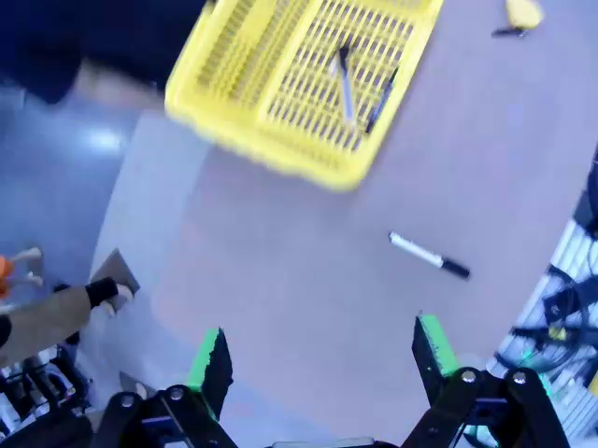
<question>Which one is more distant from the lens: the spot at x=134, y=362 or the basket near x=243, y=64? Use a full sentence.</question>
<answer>Of the pair the spot at x=134, y=362 and the basket near x=243, y=64, the one farther out is the spot at x=134, y=362.</answer>
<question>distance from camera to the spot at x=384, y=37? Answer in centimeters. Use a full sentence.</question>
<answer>Along the camera's viewing axis, the spot at x=384, y=37 is 46.6 centimeters out.</answer>
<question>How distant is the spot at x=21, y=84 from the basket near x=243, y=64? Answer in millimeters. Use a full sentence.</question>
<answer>The distance separating the basket near x=243, y=64 and the spot at x=21, y=84 is roughly 380 millimeters.</answer>
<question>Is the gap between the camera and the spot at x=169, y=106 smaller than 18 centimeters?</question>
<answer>no</answer>
